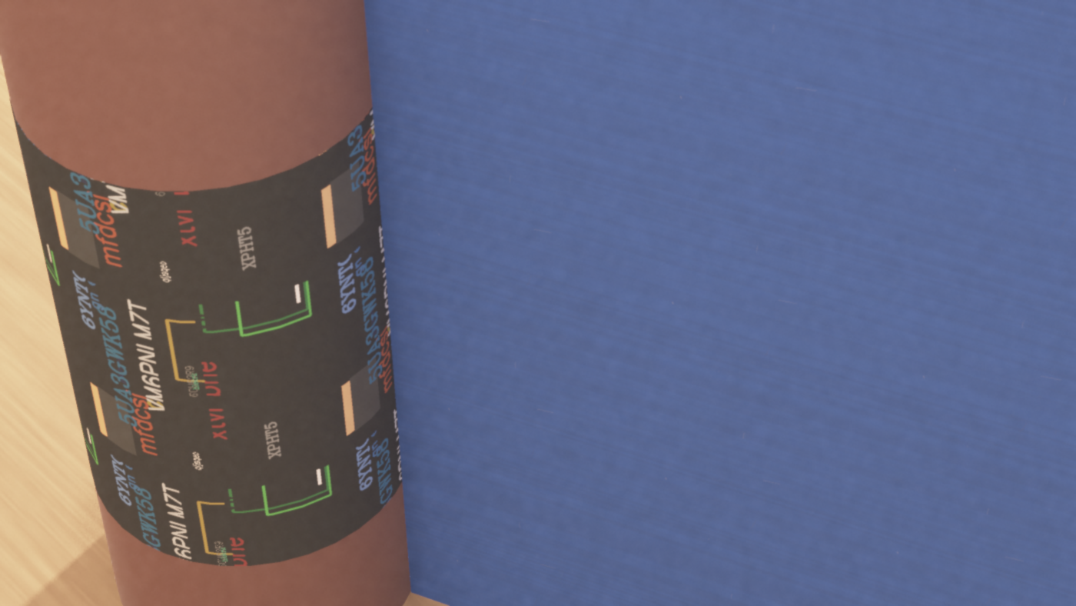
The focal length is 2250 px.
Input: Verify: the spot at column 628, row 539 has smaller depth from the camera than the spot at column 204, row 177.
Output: No
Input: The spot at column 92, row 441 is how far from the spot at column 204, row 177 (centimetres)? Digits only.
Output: 9.8
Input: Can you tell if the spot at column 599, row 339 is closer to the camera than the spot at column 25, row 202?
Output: Yes
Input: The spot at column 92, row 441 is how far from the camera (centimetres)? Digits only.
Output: 50.0
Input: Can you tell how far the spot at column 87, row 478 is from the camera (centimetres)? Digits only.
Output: 57.8
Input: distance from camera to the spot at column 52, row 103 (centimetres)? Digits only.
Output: 42.3
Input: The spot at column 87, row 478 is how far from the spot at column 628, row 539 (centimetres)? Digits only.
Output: 15.6
